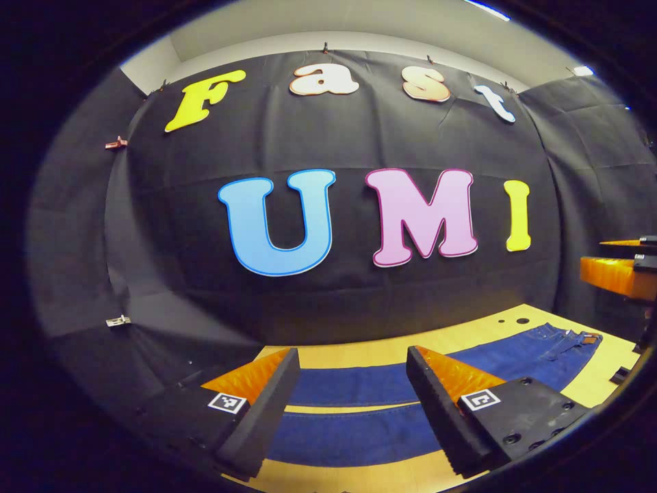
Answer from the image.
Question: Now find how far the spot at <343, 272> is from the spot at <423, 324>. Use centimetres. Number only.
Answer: 37.2

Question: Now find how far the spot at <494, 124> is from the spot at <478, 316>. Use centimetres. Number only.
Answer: 89.0

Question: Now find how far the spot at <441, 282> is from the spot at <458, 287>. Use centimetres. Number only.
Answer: 7.9

